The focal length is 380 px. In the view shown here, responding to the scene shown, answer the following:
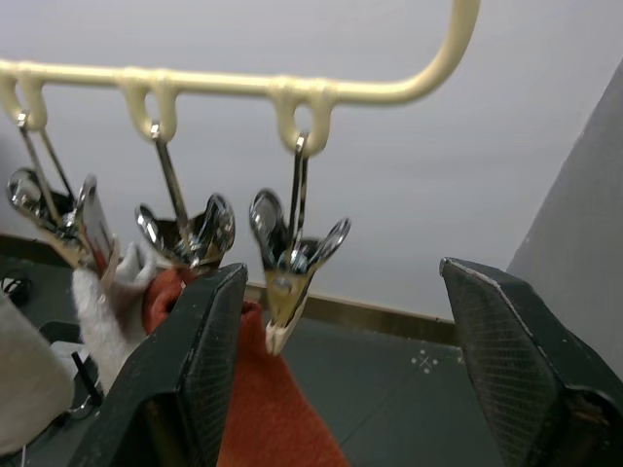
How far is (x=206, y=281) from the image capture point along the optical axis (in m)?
0.09

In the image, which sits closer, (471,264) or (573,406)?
(573,406)

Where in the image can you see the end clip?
(289, 264)

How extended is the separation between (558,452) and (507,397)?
12 millimetres

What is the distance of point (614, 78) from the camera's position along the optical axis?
63.8cm

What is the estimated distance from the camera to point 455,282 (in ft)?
0.33

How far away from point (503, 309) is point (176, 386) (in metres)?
0.06

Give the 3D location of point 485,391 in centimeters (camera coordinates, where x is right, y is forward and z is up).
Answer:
(3.8, 8.2, -3.5)

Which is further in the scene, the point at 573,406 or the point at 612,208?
the point at 612,208

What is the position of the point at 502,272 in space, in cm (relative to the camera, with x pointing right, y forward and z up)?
(4.5, 8.9, -1.0)

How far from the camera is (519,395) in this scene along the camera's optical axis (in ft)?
0.23

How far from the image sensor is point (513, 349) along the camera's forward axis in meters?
0.07

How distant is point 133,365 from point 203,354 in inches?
0.47

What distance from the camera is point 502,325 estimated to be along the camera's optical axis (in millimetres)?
75

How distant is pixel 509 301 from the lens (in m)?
0.07

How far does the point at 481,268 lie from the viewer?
9.5 cm

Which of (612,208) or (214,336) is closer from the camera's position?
(214,336)
